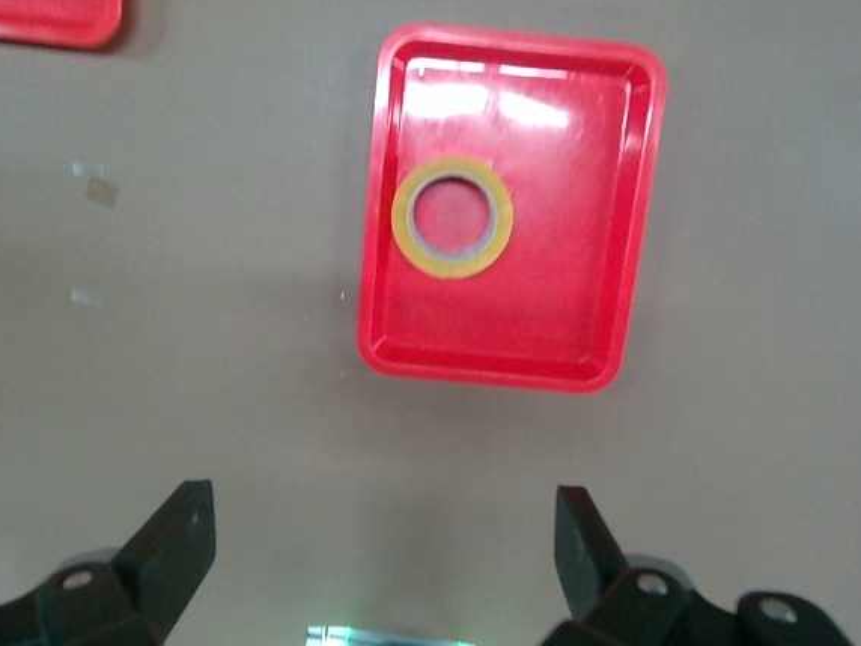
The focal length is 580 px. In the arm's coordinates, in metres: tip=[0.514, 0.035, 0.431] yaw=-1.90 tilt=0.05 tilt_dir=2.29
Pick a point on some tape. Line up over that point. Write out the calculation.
Tape: at (446, 265)
Where the gripper would land: (423, 278)
Error right in the picture ≈ 0.022 m
Error up in the picture ≈ 0.018 m
Picture right, in the arm's axes = (cos(yaw), sin(yaw)) = (cos(-1.90), sin(-1.90)) = (-0.323, -0.946)
Picture up, in the arm's axes = (-sin(yaw), cos(yaw)) = (0.946, -0.323)
Move = error right · picture right + error up · picture up = 0.022 · (-0.323, -0.946) + 0.018 · (0.946, -0.323) = (0.010, -0.027) m
Target = tip + move = (0.514, 0.035) + (0.010, -0.027) = (0.524, 0.008) m
Distance to move = √(0.010² + (-0.027)²) = 0.029 m
Already lined up (within 0.02 m)? 0.029 ≥ 0.02, so no
